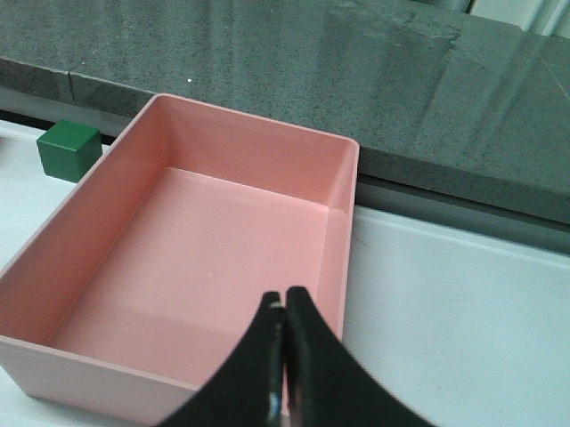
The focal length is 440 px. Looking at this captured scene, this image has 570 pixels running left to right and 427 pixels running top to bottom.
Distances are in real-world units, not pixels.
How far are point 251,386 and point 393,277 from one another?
17.58 inches

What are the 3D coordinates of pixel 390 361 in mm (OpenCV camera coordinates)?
(103, 150, 417)

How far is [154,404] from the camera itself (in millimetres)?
300

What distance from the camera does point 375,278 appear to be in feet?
1.602

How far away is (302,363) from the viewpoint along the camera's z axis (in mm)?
80

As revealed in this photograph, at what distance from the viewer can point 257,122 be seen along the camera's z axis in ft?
1.628

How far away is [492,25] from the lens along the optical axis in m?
0.939

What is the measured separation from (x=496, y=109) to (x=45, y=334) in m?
0.624

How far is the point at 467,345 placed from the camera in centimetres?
44.6

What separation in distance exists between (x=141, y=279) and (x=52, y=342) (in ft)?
0.299

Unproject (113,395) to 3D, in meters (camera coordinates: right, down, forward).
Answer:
(-0.115, 0.132, 0.303)

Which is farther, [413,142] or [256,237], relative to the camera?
[413,142]

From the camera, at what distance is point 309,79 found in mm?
610

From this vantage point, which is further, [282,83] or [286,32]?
[286,32]

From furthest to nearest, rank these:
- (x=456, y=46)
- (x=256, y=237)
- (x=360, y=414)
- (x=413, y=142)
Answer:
1. (x=456, y=46)
2. (x=413, y=142)
3. (x=256, y=237)
4. (x=360, y=414)

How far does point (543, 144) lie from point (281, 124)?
0.358m

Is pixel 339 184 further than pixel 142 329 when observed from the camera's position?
Yes

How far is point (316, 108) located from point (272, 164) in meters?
0.094

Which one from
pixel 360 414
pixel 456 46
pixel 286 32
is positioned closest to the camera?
pixel 360 414

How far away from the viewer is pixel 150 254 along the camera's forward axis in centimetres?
45.3

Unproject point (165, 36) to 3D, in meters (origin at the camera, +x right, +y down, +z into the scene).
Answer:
(-0.166, -0.236, 0.627)

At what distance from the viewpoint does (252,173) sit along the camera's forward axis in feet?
1.785

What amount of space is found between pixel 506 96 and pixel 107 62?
1.892ft
